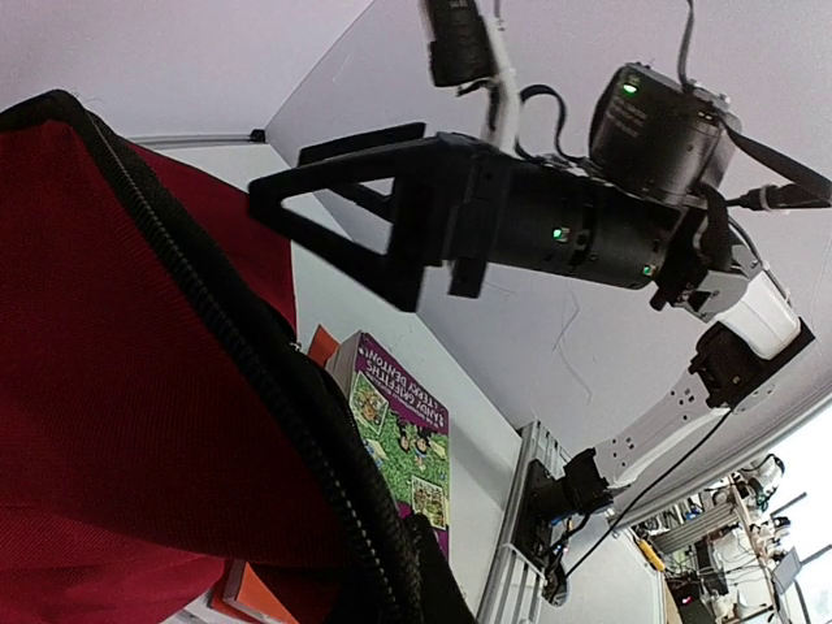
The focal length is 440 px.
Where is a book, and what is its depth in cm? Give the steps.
Pixel: (403, 421)
Opposite edges: (356, 334), (448, 508)
Size in the image = sqrt((448 - 356)**2 + (508 - 334)**2) = 197 px
True size ~ 16.3 cm
Distance = focal length * true size / size in the image = 440 * 16.3 / 197 = 36.4 cm
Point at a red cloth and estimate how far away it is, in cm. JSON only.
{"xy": [146, 460], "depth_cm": 8.8}
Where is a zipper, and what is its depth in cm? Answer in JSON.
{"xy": [203, 302], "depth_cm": 7.3}
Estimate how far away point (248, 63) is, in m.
0.57
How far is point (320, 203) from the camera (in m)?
0.74
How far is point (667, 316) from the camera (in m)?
0.64
